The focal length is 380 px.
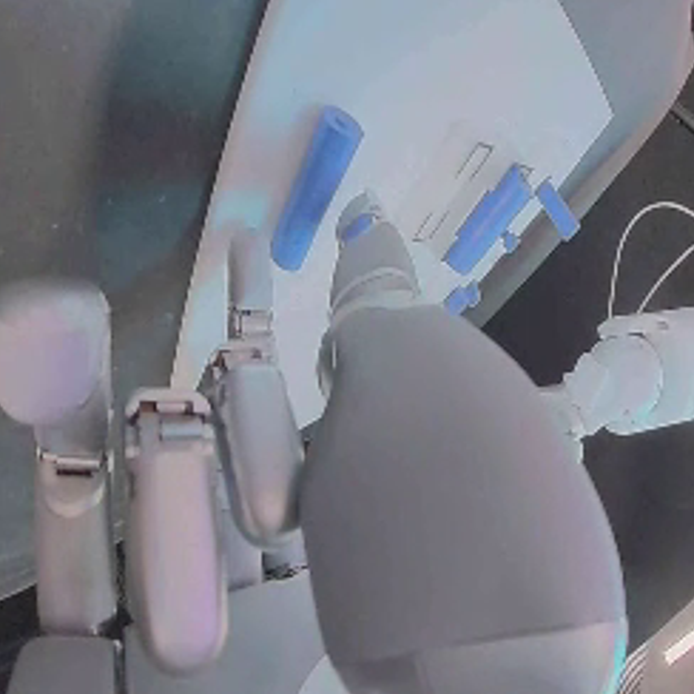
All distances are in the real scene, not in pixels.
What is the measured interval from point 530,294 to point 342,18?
34.11 inches

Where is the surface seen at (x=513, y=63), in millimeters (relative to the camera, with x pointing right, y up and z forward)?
(79, 105, 152)

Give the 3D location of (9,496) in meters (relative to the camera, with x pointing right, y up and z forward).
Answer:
(-0.182, -0.066, 0.153)

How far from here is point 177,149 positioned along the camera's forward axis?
9.5 cm

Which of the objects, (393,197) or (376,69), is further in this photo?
(393,197)

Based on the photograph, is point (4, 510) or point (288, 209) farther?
point (4, 510)

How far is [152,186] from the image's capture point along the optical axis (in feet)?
0.321

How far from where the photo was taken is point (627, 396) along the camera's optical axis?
0.378m

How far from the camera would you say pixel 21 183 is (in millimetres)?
68

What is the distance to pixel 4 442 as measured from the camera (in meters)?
0.124

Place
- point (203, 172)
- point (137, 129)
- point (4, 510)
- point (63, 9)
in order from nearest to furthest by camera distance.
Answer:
1. point (63, 9)
2. point (137, 129)
3. point (203, 172)
4. point (4, 510)

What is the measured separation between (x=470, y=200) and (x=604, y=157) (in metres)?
0.384

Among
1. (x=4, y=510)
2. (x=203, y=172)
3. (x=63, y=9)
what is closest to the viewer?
(x=63, y=9)

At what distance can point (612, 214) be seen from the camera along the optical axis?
0.657 m

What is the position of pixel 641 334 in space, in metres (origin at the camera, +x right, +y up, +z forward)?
(0.360, 0.013, 0.392)

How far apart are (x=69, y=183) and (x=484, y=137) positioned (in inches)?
7.46

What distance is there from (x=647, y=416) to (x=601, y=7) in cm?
37.3

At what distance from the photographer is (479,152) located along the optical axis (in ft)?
0.560

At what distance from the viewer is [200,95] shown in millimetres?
87

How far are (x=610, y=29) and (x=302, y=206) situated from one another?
0.235 meters

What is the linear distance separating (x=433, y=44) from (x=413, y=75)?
0.012 metres

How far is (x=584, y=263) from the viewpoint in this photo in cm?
72.3

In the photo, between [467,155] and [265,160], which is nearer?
[265,160]
